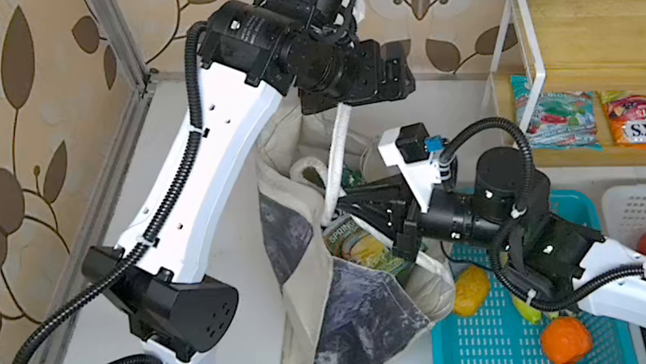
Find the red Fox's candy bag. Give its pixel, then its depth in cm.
(638, 118), 91.4 cm
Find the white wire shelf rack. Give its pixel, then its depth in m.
(589, 71), 0.776 m
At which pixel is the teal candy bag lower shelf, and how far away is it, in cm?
(559, 121), 91.0 cm
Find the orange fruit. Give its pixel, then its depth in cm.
(566, 341), 82.1 cm
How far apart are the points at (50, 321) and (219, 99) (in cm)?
20.6
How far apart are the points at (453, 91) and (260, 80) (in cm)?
78.4
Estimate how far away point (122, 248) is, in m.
0.474
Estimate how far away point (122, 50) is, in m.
1.194
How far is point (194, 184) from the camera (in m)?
0.475
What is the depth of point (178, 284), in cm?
46.6
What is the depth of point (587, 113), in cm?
92.5
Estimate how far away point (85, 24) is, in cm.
107.1
